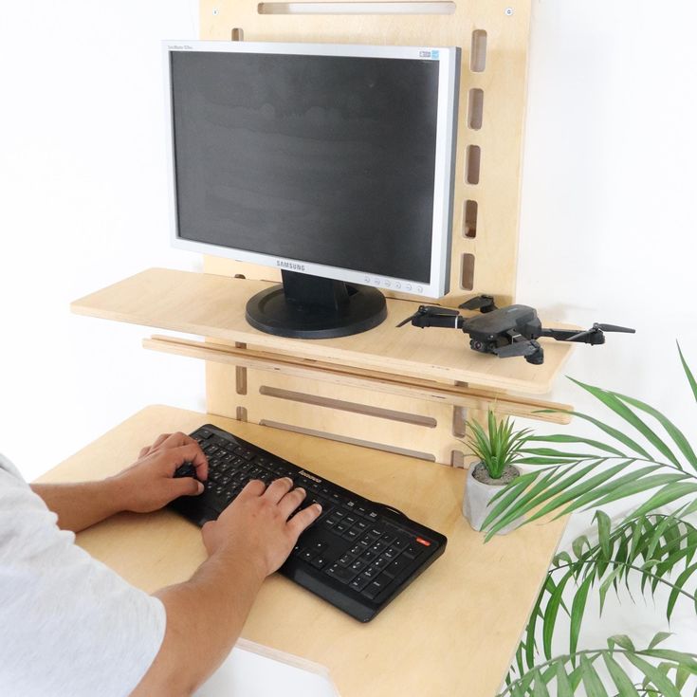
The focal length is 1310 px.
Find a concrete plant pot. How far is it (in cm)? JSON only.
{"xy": [485, 494], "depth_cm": 184.0}
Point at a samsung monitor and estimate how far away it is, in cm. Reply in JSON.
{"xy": [316, 173], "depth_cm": 181.9}
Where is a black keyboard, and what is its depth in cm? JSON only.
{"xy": [333, 541], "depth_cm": 180.2}
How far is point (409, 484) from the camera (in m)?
1.990
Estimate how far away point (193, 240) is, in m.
1.989
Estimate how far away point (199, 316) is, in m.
1.952
